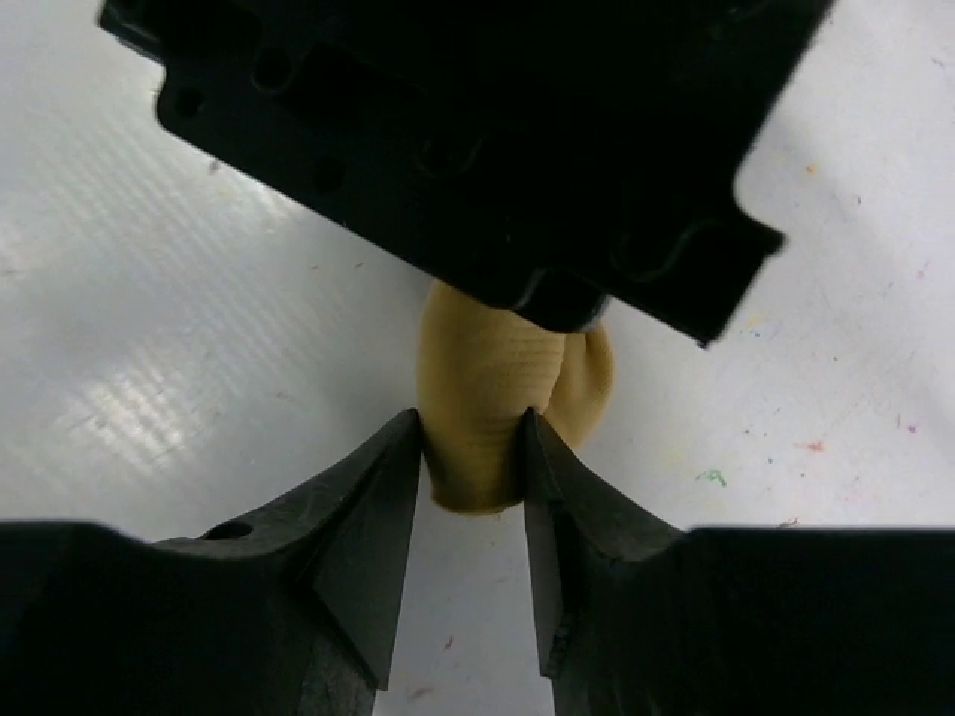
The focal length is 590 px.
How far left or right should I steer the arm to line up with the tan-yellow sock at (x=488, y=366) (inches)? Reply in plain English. In the left-right direction, the tan-yellow sock at (x=488, y=366) is displaced from the claw by 0.2 inches to the right.
